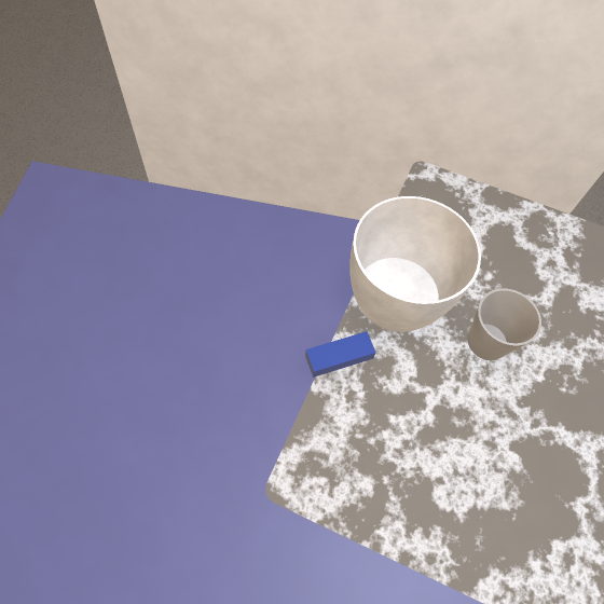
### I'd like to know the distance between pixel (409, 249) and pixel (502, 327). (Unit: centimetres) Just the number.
16.9

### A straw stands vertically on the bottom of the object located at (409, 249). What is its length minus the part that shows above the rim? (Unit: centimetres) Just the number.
11.8

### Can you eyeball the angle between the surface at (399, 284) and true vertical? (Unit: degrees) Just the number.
90

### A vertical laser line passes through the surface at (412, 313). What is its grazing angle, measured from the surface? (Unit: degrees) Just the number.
3

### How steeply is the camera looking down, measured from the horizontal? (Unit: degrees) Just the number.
62

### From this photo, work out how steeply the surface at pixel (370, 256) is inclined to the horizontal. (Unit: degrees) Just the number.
73

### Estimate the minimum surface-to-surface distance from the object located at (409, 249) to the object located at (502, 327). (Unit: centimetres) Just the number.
2.2

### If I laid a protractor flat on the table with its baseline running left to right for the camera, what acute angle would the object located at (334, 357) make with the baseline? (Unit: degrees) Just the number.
19

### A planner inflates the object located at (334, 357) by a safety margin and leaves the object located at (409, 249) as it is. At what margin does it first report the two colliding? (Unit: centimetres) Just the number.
1.8

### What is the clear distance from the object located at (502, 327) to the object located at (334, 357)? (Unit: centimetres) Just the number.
13.1

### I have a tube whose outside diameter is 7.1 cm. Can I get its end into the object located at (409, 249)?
Yep

